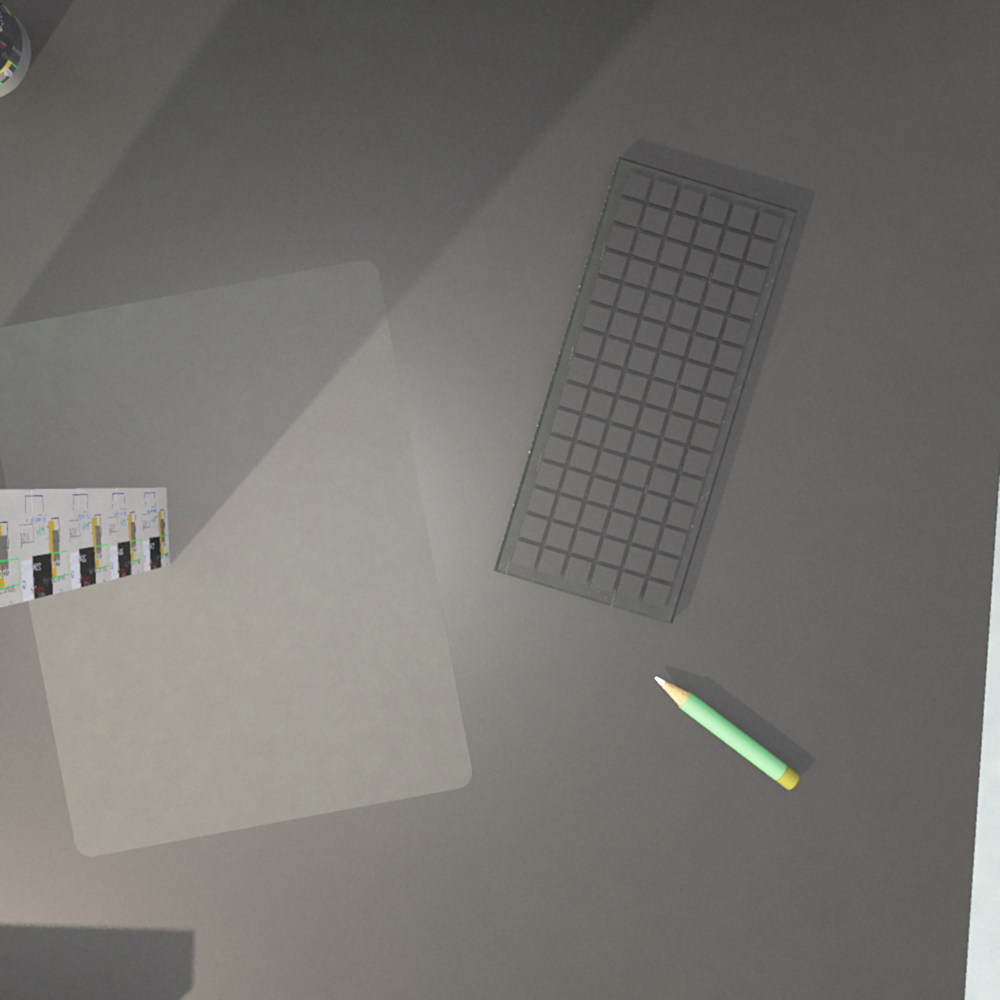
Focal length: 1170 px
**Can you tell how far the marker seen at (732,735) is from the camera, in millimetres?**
820 millimetres.

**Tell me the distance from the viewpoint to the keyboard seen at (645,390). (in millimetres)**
815 millimetres.

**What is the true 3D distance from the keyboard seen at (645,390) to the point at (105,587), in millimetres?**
405 millimetres.

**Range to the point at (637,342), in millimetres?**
812 millimetres.

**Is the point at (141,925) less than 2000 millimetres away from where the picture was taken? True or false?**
True.

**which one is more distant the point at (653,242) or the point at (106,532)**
The point at (653,242).

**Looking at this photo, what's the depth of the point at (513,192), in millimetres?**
827 millimetres.

